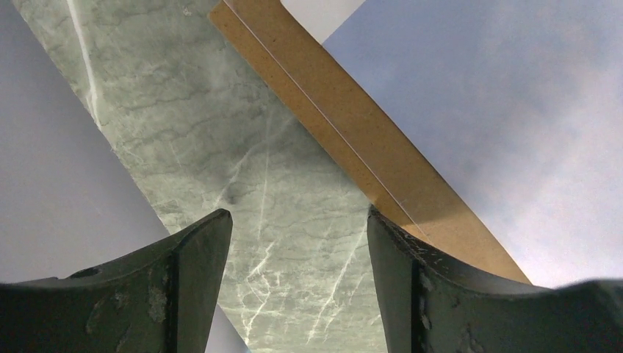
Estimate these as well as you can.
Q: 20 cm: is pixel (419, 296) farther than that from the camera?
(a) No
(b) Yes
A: a
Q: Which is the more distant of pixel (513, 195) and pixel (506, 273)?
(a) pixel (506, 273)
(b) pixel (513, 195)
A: a
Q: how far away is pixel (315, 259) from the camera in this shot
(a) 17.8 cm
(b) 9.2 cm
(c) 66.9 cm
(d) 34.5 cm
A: a
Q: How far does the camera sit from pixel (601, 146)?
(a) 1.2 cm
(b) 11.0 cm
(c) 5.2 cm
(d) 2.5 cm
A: b
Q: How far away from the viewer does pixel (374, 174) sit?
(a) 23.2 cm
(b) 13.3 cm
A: b
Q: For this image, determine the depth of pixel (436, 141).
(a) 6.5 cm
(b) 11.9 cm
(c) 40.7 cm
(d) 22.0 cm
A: b
